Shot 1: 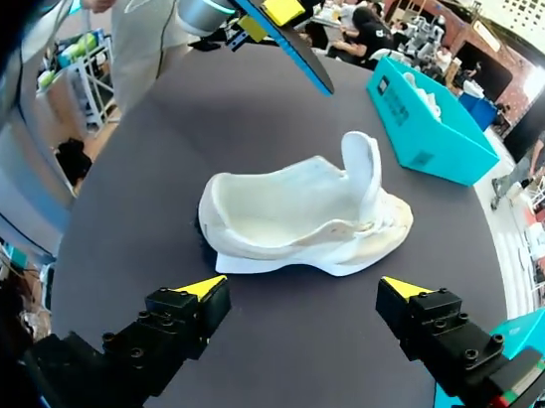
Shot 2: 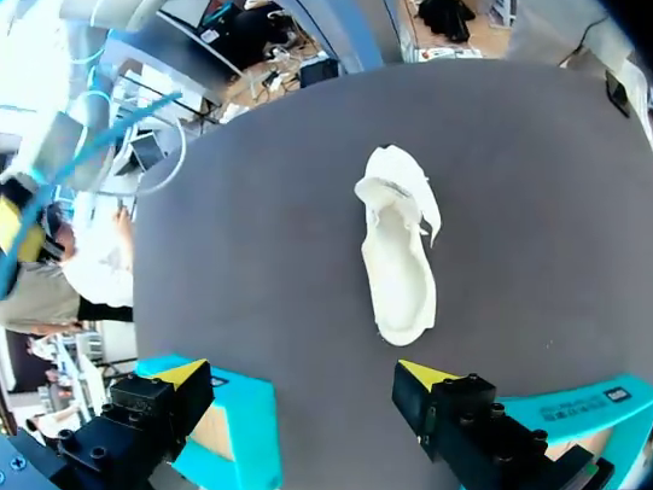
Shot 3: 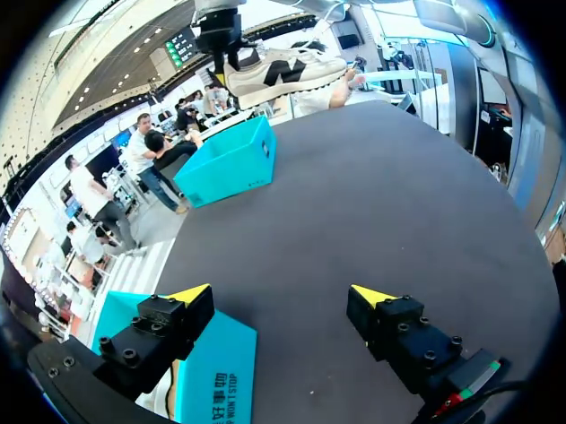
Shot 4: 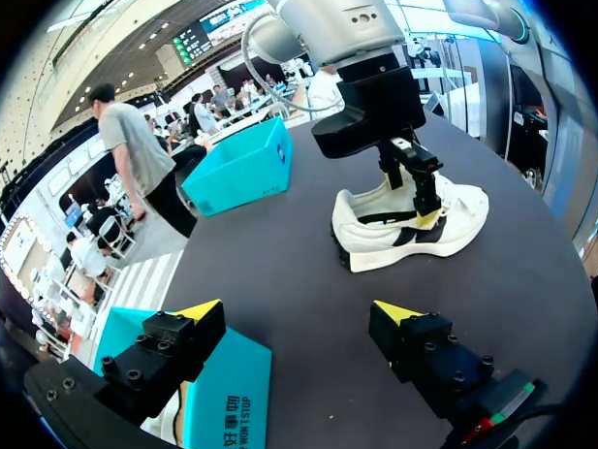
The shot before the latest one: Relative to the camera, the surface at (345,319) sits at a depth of 9.0 inches.
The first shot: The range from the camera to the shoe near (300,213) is 9.3 inches.
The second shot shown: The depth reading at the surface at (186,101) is 61.9 inches.
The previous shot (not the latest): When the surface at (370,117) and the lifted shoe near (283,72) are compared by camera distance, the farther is the surface at (370,117).
